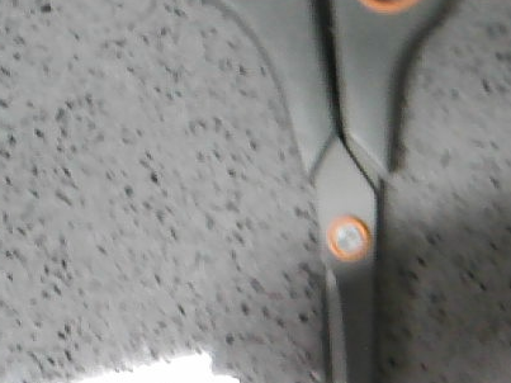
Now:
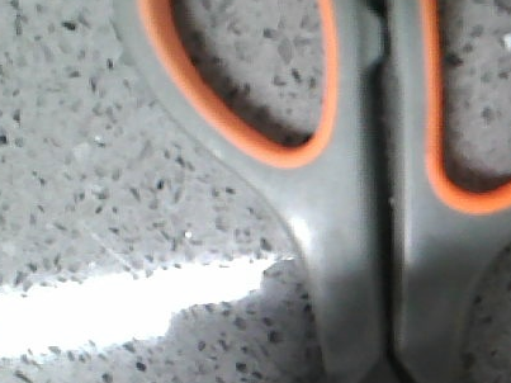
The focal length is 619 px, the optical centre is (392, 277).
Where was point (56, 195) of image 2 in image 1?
[87, 46]
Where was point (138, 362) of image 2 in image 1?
[152, 172]
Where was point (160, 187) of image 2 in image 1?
[163, 33]
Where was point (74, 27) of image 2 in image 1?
out of view
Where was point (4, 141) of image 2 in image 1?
[49, 9]
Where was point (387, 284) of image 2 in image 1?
[333, 81]
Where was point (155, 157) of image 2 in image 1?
[159, 11]
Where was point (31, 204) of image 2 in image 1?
[68, 53]
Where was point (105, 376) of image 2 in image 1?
[127, 185]
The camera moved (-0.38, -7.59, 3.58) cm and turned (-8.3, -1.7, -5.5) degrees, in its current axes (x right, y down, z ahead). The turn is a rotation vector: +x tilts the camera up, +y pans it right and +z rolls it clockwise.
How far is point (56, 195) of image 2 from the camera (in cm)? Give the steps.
Same point in image 1: (87, 46)
Lens distortion: small
Without the rotation = (87, 46) rotated by (8.3, 1.7, 5.5) degrees = (118, -88)
Parallax in y = -88 - 195 = -283 px
Pixels from centre = -88 - 277 = -365 px
Depth = (focal length * move down - pixels from centre * move ahead) / parallax = (619 * (-7.59) - (-365) * 3.58) / (-283) = (-4698.21 - (-1306.7)) / (-283) = -3391.51 / (-283) = 12.0 cm
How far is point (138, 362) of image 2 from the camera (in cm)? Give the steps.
Same point in image 1: (152, 172)
Lens distortion: small
Without the rotation = (152, 172) rotated by (8.3, 1.7, 5.5) degrees = (180, 56)
Parallax in y = 56 - 362 = -306 px
Pixels from centre = 56 - 277 = -221 px
Depth = (focal length * move down - pixels from centre * move ahead) / parallax = (619 * (-7.59) - (-221) * 3.58) / (-306) = (-4698.21 - (-791.18)) / (-306) = -3907.03 / (-306) = 12.8 cm
